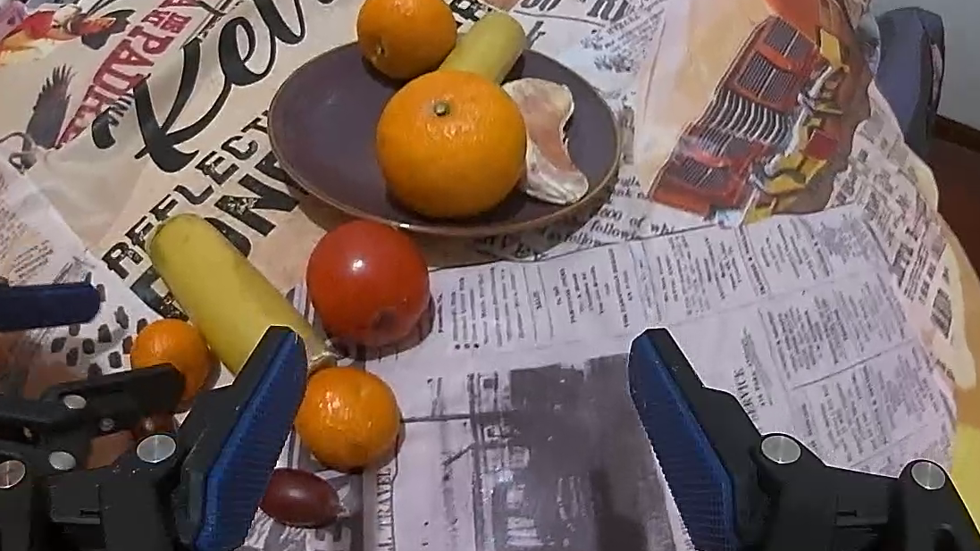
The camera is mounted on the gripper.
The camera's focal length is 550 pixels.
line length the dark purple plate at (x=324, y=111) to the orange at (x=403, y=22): 6.9 cm
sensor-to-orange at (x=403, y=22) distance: 31.1 cm
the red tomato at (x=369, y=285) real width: 4.5 cm
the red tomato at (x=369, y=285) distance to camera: 19.9 cm
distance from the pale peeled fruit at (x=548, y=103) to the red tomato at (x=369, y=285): 16.7 cm
